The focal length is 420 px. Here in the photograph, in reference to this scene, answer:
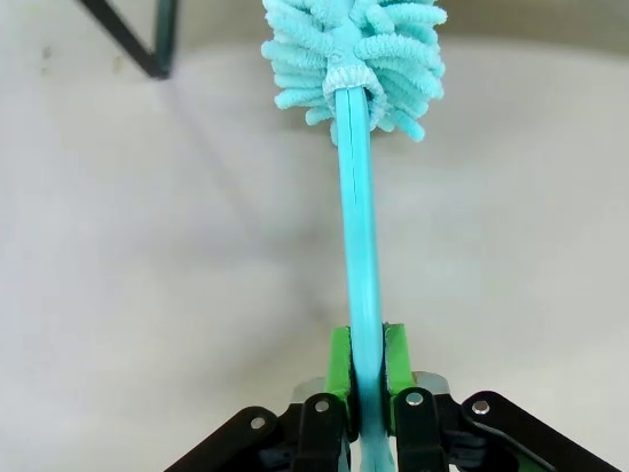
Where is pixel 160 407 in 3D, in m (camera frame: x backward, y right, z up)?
(-0.207, -0.086, -0.095)

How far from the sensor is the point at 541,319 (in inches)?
8.34

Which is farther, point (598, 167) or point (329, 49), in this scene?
point (598, 167)

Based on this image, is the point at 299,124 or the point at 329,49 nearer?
the point at 329,49

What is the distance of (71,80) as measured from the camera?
20.9 cm

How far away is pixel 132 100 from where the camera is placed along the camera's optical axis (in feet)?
0.688

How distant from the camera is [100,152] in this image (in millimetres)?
209

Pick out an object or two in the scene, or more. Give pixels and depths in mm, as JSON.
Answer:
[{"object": "teal duster", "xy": [353, 30], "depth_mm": 122}]

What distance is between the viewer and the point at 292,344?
209mm

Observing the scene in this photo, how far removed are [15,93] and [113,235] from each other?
12.4cm

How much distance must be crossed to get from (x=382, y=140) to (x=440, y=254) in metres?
0.068

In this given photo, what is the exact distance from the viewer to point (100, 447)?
20.6cm

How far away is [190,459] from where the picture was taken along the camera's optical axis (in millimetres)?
92

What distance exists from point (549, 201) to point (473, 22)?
11.6 cm

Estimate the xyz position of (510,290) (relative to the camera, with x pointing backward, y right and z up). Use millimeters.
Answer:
(-212, 108, -31)

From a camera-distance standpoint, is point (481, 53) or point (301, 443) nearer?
point (301, 443)

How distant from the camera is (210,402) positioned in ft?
0.682

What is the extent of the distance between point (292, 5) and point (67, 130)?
16.2 cm
